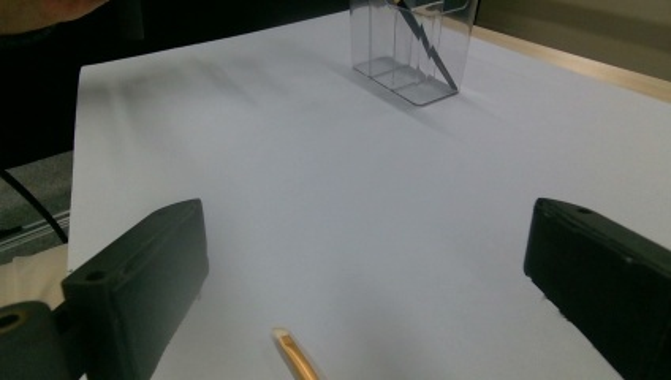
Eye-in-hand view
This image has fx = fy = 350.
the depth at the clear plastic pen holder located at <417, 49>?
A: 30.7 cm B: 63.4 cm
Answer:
A
